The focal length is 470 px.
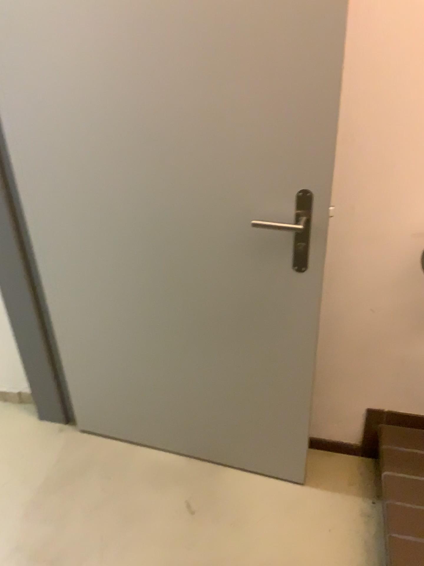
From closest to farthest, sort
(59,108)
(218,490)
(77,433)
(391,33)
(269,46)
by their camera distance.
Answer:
(269,46) → (391,33) → (59,108) → (218,490) → (77,433)

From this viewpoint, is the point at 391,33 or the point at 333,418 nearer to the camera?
the point at 391,33

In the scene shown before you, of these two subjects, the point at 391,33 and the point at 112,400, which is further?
the point at 112,400

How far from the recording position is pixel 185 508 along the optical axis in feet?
5.32

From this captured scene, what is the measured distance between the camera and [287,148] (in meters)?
1.13

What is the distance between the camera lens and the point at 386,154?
1.24 metres

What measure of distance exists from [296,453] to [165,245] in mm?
879

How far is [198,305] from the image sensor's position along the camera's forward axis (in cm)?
144

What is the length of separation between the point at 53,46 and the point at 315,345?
1.09m

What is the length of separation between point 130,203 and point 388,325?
34.9 inches

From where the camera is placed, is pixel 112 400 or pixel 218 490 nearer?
pixel 218 490

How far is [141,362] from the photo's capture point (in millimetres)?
1651

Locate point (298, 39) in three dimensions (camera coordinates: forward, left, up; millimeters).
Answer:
(1017, -187, 509)

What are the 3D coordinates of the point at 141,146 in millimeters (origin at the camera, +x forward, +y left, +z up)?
(1238, 182, 342)

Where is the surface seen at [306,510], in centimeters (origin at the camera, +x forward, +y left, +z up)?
(160, -32, -79)

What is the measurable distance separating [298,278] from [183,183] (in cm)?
40

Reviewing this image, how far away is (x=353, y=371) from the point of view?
5.32 feet

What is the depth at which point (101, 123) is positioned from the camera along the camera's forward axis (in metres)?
1.25

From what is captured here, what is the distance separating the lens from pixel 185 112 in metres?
1.16

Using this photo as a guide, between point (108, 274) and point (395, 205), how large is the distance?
34.7 inches

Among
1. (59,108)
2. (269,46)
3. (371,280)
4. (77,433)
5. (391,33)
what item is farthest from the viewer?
(77,433)

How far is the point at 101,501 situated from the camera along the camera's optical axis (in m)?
1.65

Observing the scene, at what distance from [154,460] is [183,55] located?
4.63 ft
